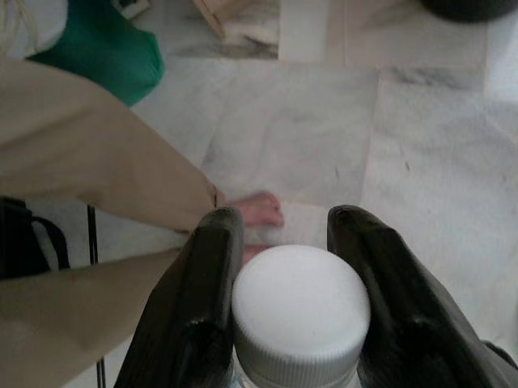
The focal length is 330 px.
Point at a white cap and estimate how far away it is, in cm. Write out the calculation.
Pixel: (300, 306)
Edge pixels: (234, 316), (370, 316)
Span in the image = 370 − 234 = 136 px
Physical span ≈ 2.6 cm
Depth = focal length × physical span / span in the image = 330 × 2.6 / 136 = 6.3 cm
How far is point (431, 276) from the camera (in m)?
0.06
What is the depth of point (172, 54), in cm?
86.9
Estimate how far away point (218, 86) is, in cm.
81.7
